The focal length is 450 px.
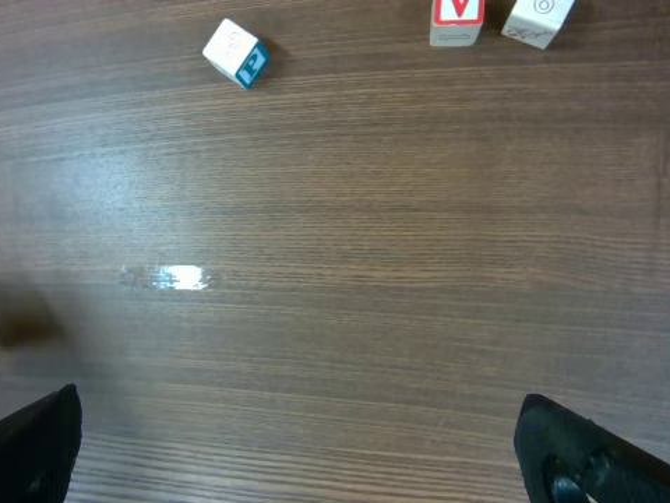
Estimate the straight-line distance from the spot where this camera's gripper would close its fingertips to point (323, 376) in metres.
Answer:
0.242

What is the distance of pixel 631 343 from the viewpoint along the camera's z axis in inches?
12.00

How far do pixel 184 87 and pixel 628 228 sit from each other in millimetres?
329

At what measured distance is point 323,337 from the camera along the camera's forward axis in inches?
13.00

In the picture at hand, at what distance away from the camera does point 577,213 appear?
30.9cm

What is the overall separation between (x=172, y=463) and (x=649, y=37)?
449 millimetres

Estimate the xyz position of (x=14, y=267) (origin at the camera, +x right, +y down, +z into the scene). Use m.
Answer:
(-0.274, 0.014, 0.364)

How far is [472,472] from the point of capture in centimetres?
31.7

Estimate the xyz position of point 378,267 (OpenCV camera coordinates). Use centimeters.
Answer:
(3.0, 1.1, 32.6)

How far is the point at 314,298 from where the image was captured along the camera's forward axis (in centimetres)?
33.1

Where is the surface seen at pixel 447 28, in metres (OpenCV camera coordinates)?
(0.072, -0.144, 0.298)

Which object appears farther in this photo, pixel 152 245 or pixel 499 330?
pixel 152 245

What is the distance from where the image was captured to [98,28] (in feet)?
1.167

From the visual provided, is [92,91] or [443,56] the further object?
[92,91]

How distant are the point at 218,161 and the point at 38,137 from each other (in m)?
0.165

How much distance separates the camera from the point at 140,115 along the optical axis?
13.79 inches

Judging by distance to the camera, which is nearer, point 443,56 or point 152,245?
point 443,56

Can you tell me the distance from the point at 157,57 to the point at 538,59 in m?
0.281

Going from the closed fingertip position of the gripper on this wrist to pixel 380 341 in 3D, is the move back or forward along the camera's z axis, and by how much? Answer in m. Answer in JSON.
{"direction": "forward", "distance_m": 0.230}

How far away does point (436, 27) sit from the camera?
11.68 inches

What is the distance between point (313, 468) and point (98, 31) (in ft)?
1.264

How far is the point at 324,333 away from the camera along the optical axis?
0.330 metres

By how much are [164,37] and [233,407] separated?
0.967 ft

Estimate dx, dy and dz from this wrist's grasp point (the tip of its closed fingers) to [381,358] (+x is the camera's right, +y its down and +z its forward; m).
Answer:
(0.040, 0.041, 0.230)

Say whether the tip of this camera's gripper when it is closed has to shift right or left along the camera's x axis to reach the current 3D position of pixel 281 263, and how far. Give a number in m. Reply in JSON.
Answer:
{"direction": "left", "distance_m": 0.032}
